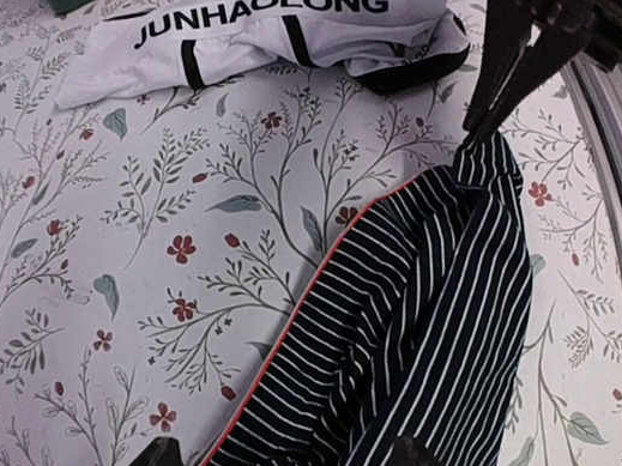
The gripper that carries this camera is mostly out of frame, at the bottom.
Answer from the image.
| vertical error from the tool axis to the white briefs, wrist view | 11 centimeters up |
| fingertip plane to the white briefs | 24 centimeters |
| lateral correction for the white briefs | Left |
